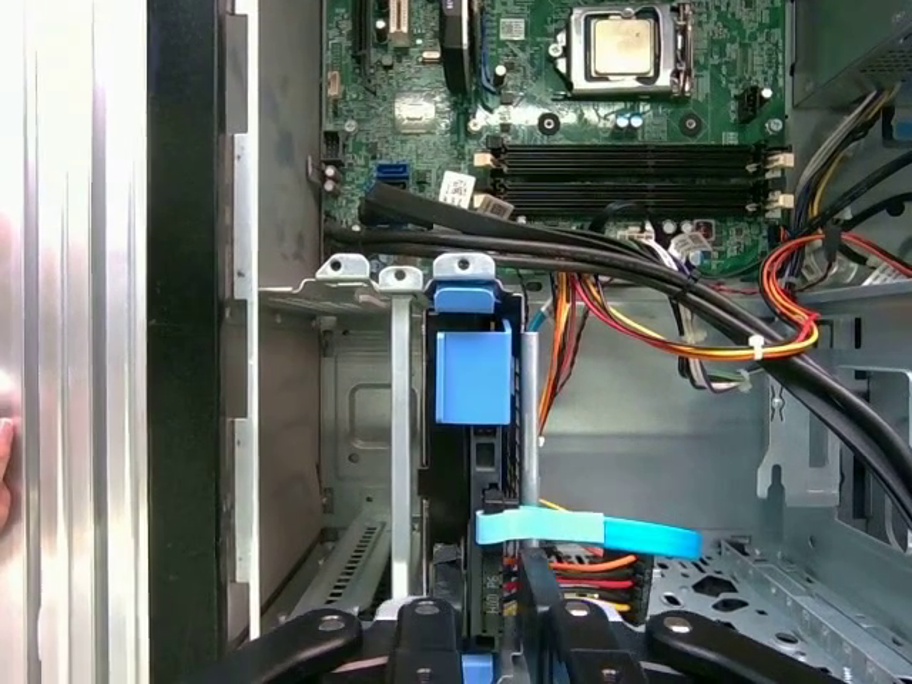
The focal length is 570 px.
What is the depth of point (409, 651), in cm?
9.4
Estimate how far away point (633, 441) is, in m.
0.315
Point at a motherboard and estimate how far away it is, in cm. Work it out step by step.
Pixel: (552, 113)
Opposite edges: (324, 137), (784, 137)
Apparent size = 784 - 324 = 460 px
True size: about 24.2 cm
Depth = focal length * true size / apparent size = 570 * 24.2 / 460 = 30.0 cm
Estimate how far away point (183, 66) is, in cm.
14.3
